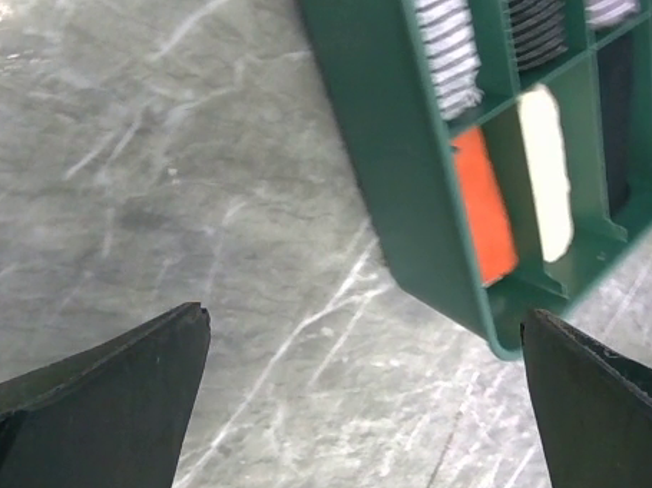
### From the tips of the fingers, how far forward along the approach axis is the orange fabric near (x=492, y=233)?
11.1 centimeters

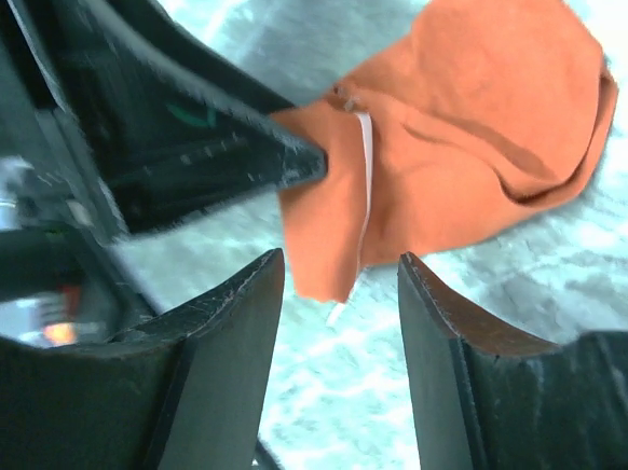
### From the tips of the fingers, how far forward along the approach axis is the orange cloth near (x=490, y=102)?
5.9 centimeters

